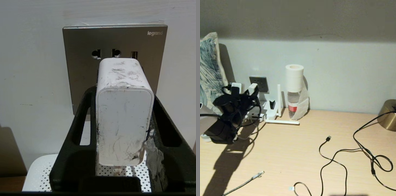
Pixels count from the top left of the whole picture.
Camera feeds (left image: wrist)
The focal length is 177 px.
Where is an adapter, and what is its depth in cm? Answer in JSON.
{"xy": [123, 114], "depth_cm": 9.5}
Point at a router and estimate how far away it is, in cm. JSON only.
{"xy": [38, 174], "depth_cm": 20.8}
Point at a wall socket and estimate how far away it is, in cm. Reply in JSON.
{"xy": [82, 54], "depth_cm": 15.6}
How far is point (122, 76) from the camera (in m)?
0.099
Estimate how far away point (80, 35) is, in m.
0.147
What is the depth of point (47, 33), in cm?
15.3
